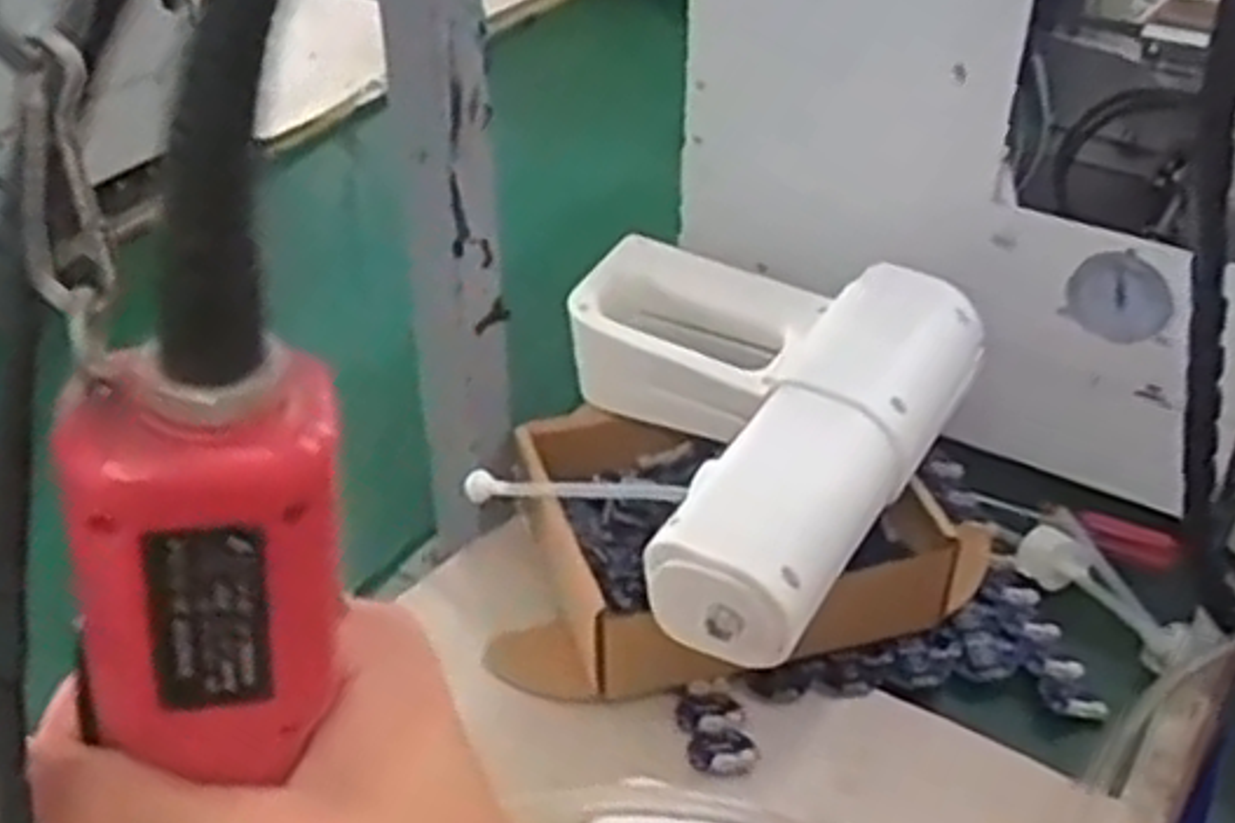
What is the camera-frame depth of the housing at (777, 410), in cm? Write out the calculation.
Opposite edges: (764, 274), (764, 669)
Actual span parallel to the image plane ≈ 17.3 cm
Span in pixels = 669 - 274 = 395 px
Focal length ≈ 1330 px
Depth = focal length * actual span / span in pixels = 1330 * 17.3 / 395 = 58.3 cm
